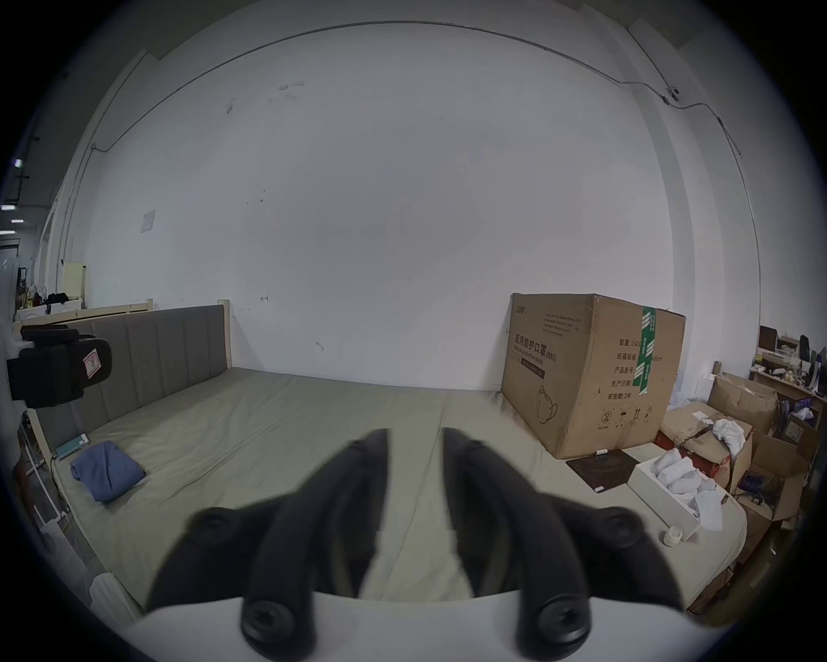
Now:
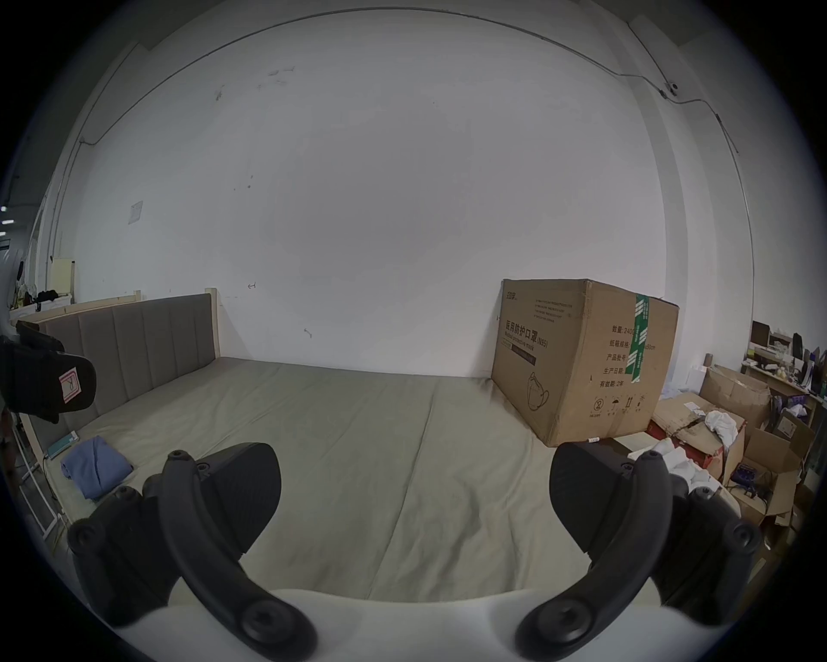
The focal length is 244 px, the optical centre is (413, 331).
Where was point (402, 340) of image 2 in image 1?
[413, 354]
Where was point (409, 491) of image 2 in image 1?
[420, 501]
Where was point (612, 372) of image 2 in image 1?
[620, 385]
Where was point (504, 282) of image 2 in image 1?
[513, 296]
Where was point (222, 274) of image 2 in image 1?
[235, 286]
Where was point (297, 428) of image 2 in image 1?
[310, 439]
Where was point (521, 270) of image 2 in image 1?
[530, 283]
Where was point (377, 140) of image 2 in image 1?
[387, 156]
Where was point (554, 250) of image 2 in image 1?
[562, 263]
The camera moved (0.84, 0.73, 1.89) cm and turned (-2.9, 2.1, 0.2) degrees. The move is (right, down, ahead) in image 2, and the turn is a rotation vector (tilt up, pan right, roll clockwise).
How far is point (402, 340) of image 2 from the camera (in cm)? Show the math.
Match in image 1: (413, 354)
Lens distortion: small
With the camera's turn undone = (413, 354) rotated by (2.9, -2.1, -0.2) degrees = (404, 342)
Disparity in x = 404 - 402 = 2 px, too small to triangulate
Depth by eye: about 113.6 cm
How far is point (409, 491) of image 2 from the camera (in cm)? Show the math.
Match in image 1: (420, 501)
Lens distortion: too large to triangulate
Depth by eye: about 44.0 cm
